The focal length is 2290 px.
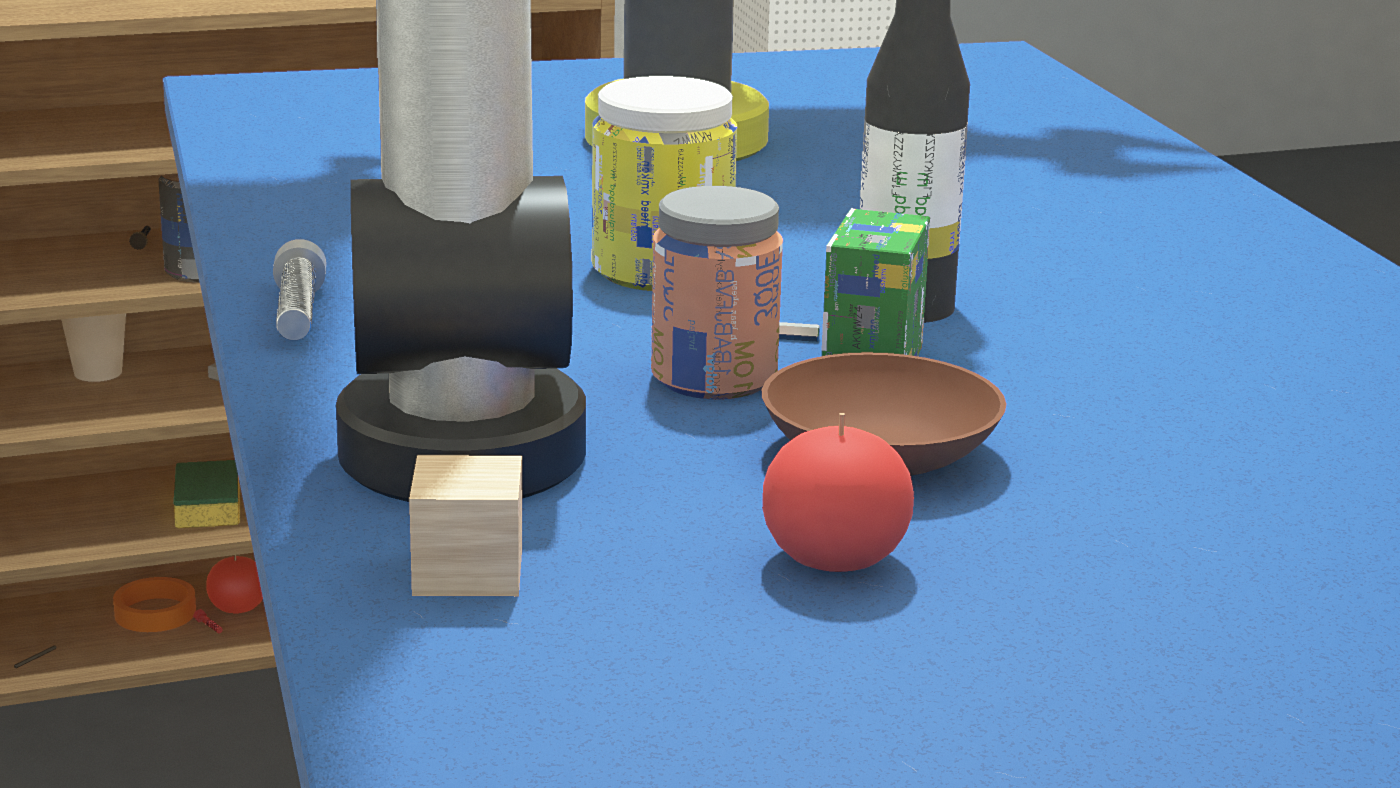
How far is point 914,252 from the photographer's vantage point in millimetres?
1237

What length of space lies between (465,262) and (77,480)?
66.49 inches

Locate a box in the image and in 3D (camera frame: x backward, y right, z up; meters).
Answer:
(876, 284), at (-1.233, 0.095, 0.059)

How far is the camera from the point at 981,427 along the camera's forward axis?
1.124 meters

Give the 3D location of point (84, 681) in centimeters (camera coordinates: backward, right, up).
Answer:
(-250.1, -67.2, -31.4)

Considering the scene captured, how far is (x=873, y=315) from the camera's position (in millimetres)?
1239

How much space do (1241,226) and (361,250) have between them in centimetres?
70.6

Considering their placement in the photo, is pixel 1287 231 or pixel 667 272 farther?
pixel 1287 231

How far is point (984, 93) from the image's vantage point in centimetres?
185.3

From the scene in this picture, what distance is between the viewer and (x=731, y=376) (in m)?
1.224

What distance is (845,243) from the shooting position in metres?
1.234

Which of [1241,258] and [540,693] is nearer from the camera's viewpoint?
[540,693]

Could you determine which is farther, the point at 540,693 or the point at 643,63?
the point at 643,63

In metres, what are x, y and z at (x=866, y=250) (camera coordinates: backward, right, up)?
(-1.227, 0.089, 0.077)

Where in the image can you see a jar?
[652,162]

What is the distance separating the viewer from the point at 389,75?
107.6cm

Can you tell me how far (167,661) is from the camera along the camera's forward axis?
2547 millimetres

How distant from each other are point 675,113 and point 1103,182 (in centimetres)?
41.2

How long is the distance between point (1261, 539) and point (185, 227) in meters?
1.543
